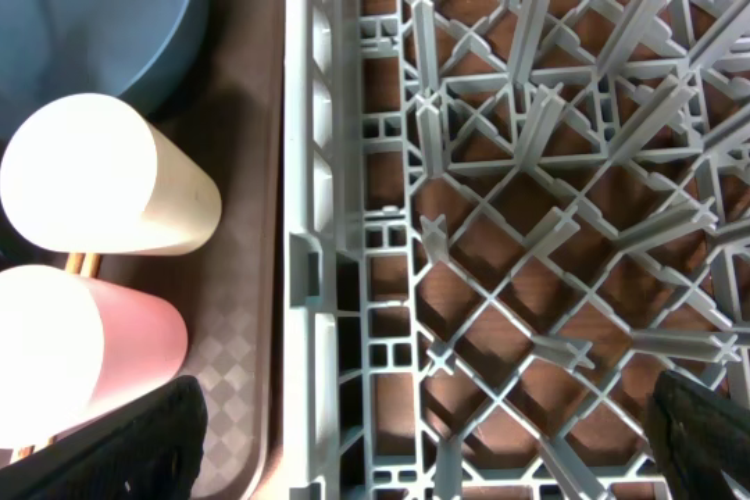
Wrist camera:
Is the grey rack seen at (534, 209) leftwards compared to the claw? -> Nope.
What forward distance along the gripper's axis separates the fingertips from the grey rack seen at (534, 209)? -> Around 7.2 in to go.
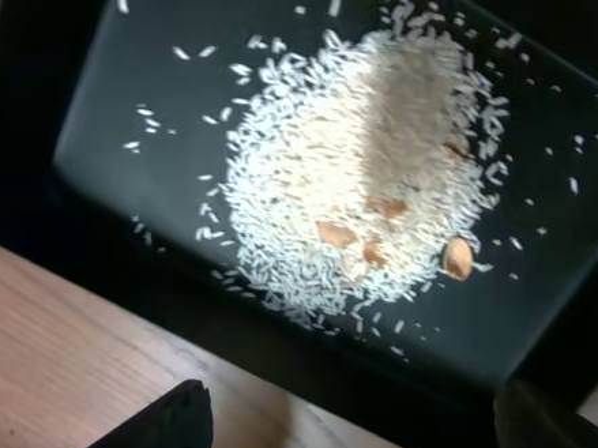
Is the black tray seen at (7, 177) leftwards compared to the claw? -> Yep.
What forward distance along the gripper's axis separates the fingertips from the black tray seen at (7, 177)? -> Around 4.4 in to go.
